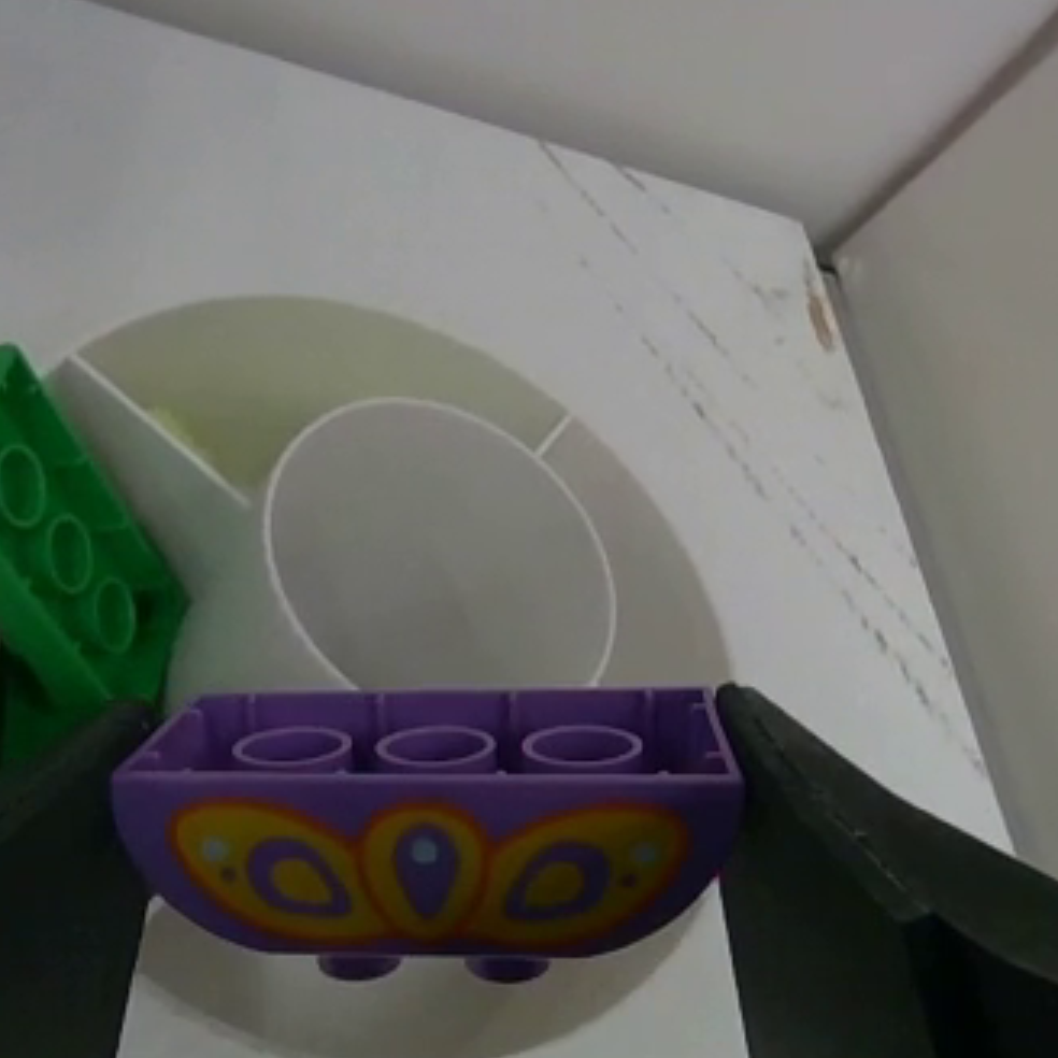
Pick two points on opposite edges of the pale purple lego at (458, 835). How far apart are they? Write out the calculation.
Physical size ≈ 6.1 cm
Edges: (124, 840), (737, 832)
Size in pixels = sqrt((737 - 124)^2 + (840 - 832)^2) = 613 px
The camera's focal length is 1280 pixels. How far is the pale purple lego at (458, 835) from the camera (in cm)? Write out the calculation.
Distance = focal length * physical size / size in pixels = 1280 * 6.1 / 613 = 12.7 cm
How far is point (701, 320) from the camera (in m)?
0.467
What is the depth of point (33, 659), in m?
0.204
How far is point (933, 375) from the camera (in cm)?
50.7
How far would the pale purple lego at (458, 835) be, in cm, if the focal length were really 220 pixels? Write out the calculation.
Distance = focal length * physical size / size in pixels = 220 * 6.1 / 613 = 2.2 cm
